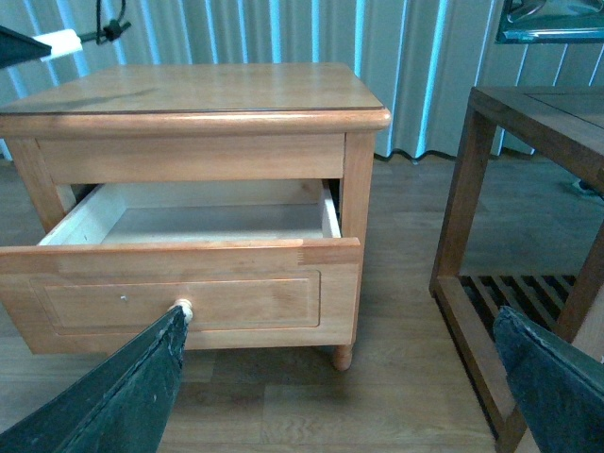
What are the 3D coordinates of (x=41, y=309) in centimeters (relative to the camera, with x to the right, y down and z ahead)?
(-27.7, 8.3, 39.6)

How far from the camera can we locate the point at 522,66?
1.502 metres

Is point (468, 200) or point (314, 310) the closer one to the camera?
point (314, 310)

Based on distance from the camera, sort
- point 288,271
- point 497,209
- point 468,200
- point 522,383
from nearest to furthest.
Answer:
point 522,383 → point 288,271 → point 468,200 → point 497,209

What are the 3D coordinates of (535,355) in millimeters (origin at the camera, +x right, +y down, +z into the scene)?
(53, 28, 84)

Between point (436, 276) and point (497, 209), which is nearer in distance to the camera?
point (436, 276)

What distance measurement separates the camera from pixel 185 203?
0.652 meters

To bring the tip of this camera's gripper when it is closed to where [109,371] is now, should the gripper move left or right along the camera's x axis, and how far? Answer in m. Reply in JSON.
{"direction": "left", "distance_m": 0.045}

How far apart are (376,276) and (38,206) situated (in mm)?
730

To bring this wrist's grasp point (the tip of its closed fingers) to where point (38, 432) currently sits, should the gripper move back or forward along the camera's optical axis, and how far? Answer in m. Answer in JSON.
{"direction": "back", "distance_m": 0.043}

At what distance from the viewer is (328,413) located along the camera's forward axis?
2.117ft

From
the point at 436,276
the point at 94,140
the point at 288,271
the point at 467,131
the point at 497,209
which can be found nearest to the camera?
the point at 288,271

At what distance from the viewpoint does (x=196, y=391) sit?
2.248 feet

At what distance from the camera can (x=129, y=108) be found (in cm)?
44.3

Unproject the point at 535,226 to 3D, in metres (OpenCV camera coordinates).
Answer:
(0.750, -0.013, 1.201)

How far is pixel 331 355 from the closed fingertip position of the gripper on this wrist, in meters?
0.690

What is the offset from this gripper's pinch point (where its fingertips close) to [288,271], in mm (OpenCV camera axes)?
(-22, 18, 281)

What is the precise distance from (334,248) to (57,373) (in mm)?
667

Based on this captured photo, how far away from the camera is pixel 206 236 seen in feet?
1.894

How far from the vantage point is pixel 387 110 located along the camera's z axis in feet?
1.461

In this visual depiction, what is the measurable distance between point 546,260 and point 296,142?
929 mm

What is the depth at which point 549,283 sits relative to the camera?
872 millimetres

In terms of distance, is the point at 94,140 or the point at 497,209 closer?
the point at 94,140

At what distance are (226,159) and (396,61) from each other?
4.018 feet

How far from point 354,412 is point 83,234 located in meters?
0.516

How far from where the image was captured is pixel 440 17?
1384mm

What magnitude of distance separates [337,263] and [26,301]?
0.326m
